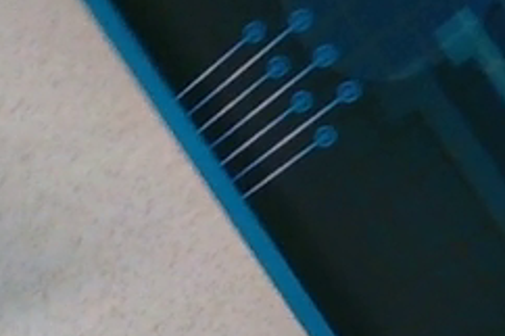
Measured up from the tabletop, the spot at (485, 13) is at 25 cm.
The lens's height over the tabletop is 30 cm.
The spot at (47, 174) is 0 cm above the tabletop.
